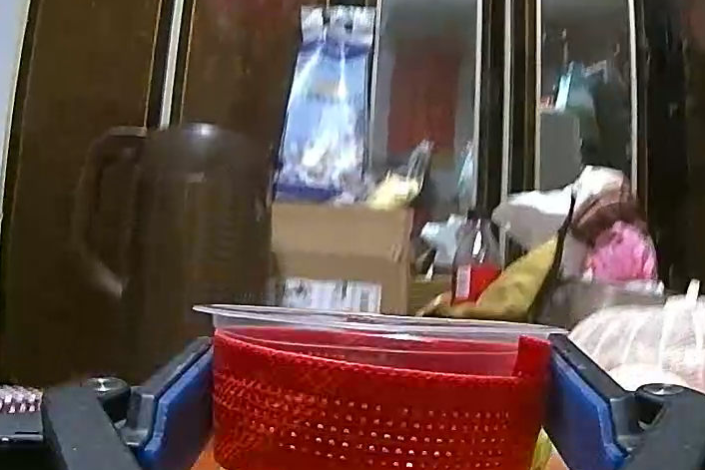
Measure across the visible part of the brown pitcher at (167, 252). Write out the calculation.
Actual size: about 18.8 cm
Opposite edges: (78, 252), (269, 252)
Size in the image = 269 - 78 = 191 px
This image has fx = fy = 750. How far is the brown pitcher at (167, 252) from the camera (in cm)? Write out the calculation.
Distance = focal length * actual size / size in the image = 750 * 18.8 / 191 = 73.8 cm
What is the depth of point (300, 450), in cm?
10.5
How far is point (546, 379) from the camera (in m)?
0.116
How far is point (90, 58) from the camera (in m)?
1.327
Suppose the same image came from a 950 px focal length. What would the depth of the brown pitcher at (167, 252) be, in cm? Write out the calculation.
Distance = focal length * actual size / size in the image = 950 * 18.8 / 191 = 93.5 cm
